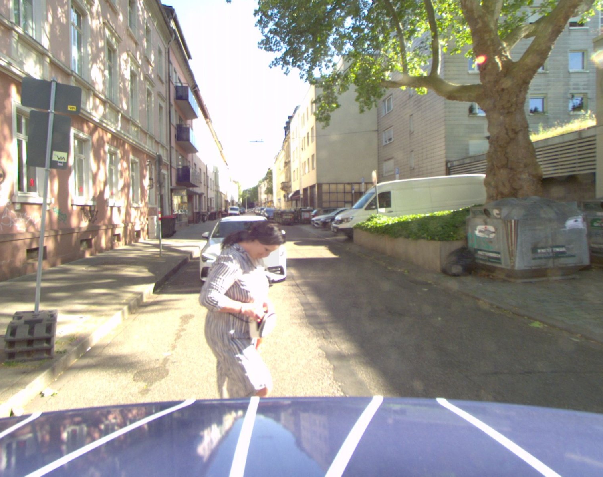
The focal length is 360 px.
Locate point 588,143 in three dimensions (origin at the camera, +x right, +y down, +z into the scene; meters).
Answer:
(10.58, -3.64, 14.99)

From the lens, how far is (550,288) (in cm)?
768

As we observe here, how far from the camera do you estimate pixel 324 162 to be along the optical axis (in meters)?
35.2

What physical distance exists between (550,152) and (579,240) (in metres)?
11.1

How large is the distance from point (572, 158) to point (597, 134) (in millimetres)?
3091

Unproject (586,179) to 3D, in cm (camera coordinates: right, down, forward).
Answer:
(1132, -247, 1624)

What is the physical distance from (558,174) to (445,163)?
27.8 feet

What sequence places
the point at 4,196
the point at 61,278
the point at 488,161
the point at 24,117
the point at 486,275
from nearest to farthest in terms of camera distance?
the point at 24,117
the point at 4,196
the point at 61,278
the point at 486,275
the point at 488,161

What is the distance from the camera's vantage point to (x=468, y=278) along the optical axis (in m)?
8.42

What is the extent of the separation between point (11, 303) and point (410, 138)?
2835 centimetres

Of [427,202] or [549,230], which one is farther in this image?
[427,202]

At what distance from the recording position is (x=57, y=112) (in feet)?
12.1

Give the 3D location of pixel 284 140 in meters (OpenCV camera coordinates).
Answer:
(-3.18, -16.53, 60.05)

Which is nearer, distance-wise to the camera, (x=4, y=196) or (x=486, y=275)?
(x=4, y=196)

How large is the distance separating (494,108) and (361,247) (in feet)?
20.9

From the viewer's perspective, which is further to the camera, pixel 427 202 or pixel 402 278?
pixel 427 202

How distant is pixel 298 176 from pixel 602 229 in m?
40.1

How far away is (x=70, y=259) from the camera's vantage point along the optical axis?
29.3ft

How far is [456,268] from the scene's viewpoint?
8429mm

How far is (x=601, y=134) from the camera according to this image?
14342mm

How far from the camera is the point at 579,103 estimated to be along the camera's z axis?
26.3 m

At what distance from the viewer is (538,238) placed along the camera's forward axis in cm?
741

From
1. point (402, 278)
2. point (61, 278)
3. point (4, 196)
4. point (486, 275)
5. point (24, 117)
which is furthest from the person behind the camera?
point (402, 278)
